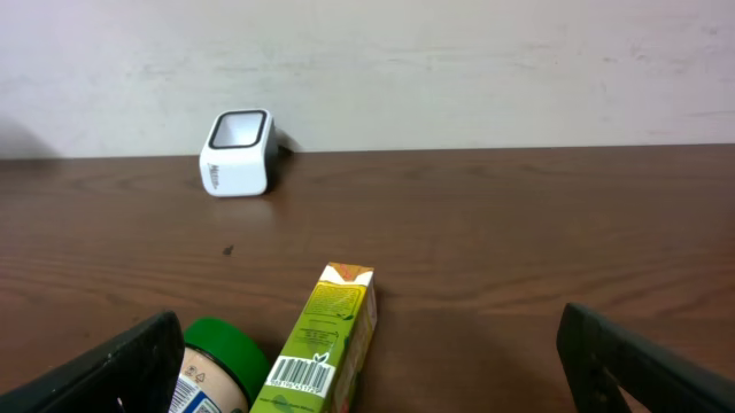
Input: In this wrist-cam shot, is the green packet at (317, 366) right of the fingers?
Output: no
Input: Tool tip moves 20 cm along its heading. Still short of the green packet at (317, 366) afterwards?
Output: no
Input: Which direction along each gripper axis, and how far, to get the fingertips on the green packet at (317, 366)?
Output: left: 2.6 cm, down: 9.8 cm and forward: 8.0 cm
